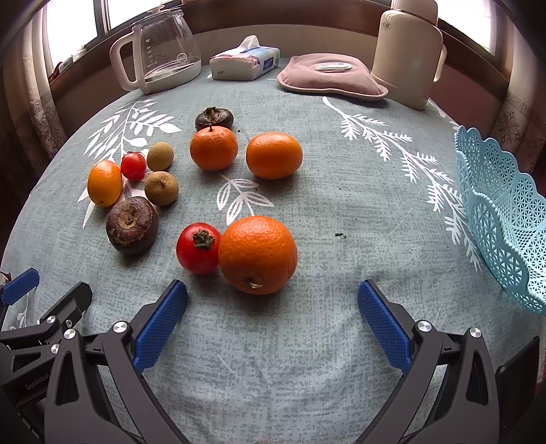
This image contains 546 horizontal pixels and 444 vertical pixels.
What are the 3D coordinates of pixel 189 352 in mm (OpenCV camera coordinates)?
(-42, 66, 87)

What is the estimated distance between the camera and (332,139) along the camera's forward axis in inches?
7.42

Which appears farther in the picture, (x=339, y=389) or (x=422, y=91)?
(x=422, y=91)

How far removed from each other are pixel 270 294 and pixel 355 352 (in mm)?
56

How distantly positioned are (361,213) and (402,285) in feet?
0.187

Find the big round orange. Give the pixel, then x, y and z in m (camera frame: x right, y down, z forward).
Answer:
(258,254), at (-0.005, 0.013, 0.088)

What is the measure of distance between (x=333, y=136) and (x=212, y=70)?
0.295 metres

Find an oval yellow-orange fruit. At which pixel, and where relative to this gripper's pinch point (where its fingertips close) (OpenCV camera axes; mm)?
(104, 183), offset (-141, -70, 4)

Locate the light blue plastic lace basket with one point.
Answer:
(502, 219)

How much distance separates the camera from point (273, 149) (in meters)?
0.138

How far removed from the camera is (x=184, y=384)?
7.6cm

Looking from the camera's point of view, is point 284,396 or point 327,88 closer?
point 284,396

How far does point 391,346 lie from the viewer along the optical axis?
0.213ft

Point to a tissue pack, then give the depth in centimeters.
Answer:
[244, 63], 28.1 centimeters

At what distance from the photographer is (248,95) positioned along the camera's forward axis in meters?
0.251

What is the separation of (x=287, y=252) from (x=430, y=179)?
17.3 centimetres

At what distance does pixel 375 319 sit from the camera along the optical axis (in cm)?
8.3

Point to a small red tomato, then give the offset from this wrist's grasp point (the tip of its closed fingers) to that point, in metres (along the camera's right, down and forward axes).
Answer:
(133,166), offset (-0.127, -0.089, 0.028)

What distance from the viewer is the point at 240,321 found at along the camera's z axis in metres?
0.099

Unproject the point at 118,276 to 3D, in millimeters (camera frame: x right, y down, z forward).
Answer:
(-104, 36, 112)

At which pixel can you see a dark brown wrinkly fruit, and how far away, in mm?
(214, 118), 186 mm

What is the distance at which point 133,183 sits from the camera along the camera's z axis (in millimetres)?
167
